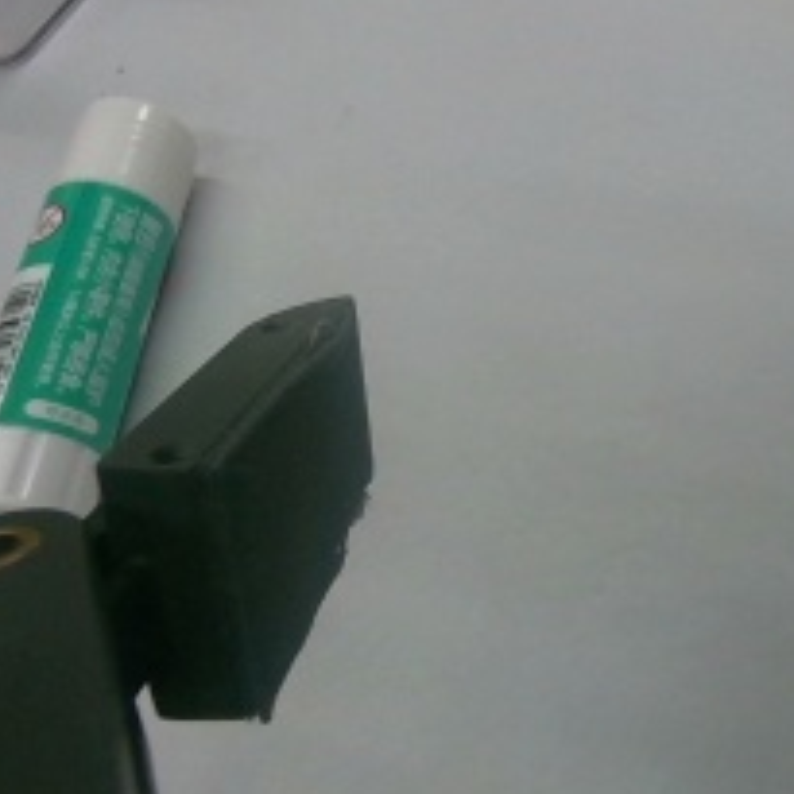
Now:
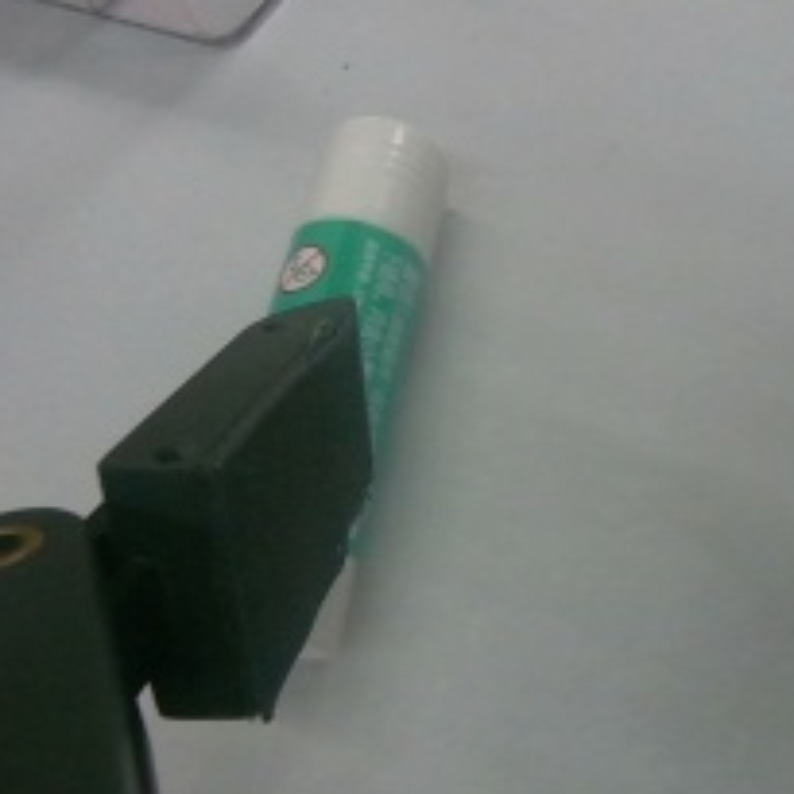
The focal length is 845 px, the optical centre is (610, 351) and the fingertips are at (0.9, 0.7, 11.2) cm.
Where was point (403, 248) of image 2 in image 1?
[140, 202]
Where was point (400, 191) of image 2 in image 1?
[142, 158]
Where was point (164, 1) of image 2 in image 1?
out of view
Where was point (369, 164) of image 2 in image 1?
[115, 137]
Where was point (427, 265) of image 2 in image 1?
[173, 220]
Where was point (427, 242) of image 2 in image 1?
[172, 201]
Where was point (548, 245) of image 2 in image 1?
[288, 197]
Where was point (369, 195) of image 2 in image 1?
[113, 162]
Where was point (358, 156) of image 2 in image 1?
[104, 131]
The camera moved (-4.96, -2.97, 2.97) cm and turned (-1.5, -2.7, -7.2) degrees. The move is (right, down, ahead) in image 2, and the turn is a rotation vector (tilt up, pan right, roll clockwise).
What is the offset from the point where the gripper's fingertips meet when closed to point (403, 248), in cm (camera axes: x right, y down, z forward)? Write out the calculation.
Match in image 1: (140, 202)
Lens distortion: small
With the camera's turn undone = (140, 202) rotated by (1.5, 2.7, 7.2) degrees = (211, 129)
Parallax in x = 211 - 403 = -192 px
Pixels from centre = 211 - 610 = -399 px
Depth = (focal length * move right - pixels from centre * move ahead) / parallax = (845 * (-4.96) - (-399) * 2.97) / (-192) = (-4191.2 - (-1185.03)) / (-192) = -3006.17 / (-192) = 15.7 cm
Right of the camera = (x - centre x) * depth / focal length = (403 - 610) * 15.7 / 845 = -3.8 cm
Down from the camera = (y - centre y) * depth / focal length = (248 - 351) * 15.7 / 845 = -1.9 cm
Offset = (right, down, depth) - fingertips = (-3.8, -1.9, 15.7) - (0.9, 0.7, 11.2) = (-4.7, -2.6, 4.5) cm
Is that point where the fingertips would close? no
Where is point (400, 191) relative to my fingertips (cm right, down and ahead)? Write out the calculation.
Match in image 1: (142, 158)
Lens distortion: small
With the camera's turn undone = (142, 158) rotated by (1.5, 2.7, 7.2) degrees = (218, 86)
Parallax in x = 218 - 400 = -182 px
Pixels from centre = 218 - 610 = -392 px
Depth = (focal length * move right - pixels from centre * move ahead) / parallax = (845 * (-4.96) - (-392) * 2.97) / (-182) = (-4191.2 - (-1164.24)) / (-182) = -3026.96 / (-182) = 16.6 cm
Right of the camera = (x - centre x) * depth / focal length = (400 - 610) * 16.6 / 845 = -4.1 cm
Down from the camera = (y - centre y) * depth / focal length = (191 - 351) * 16.6 / 845 = -3.1 cm
Offset = (right, down, depth) - fingertips = (-4.1, -3.1, 16.6) - (0.9, 0.7, 11.2) = (-5.0, -3.8, 5.4) cm
Is that point where the fingertips would close? no
